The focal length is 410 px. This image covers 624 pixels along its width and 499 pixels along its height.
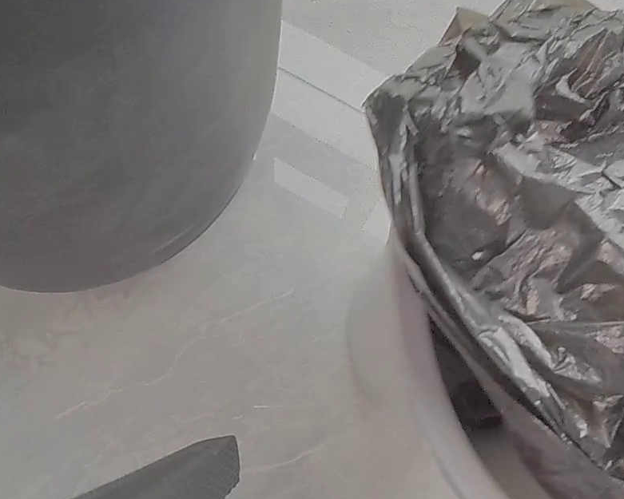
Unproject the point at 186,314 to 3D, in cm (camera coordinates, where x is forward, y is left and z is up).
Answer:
(33.7, 10.2, -5.1)

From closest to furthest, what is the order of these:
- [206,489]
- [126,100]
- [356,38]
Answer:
[206,489] < [126,100] < [356,38]

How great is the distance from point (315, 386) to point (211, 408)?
8.3 centimetres

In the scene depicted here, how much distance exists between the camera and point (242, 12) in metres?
0.173

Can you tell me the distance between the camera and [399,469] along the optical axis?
1.036ft

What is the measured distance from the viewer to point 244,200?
1.198ft

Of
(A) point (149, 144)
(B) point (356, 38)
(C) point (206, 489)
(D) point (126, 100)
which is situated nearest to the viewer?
(C) point (206, 489)

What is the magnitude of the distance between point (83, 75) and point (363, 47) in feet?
1.191

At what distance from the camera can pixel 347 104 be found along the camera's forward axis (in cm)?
40.0

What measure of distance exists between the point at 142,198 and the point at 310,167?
19.2cm

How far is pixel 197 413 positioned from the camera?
31.8cm

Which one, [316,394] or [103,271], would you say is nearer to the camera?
[103,271]

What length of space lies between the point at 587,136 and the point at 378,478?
11.79 inches

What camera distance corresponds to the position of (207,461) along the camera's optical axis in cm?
9.0

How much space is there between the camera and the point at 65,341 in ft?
1.060

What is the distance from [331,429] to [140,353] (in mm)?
163

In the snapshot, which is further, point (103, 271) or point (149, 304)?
point (149, 304)

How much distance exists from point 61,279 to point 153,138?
0.139 metres

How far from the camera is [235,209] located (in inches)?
14.28

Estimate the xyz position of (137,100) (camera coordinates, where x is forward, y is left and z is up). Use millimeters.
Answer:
(152, 68, 54)

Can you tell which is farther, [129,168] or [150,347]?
[150,347]

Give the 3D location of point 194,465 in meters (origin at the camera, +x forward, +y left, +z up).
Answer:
(0.086, 0.027, -0.046)

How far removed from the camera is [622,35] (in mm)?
130
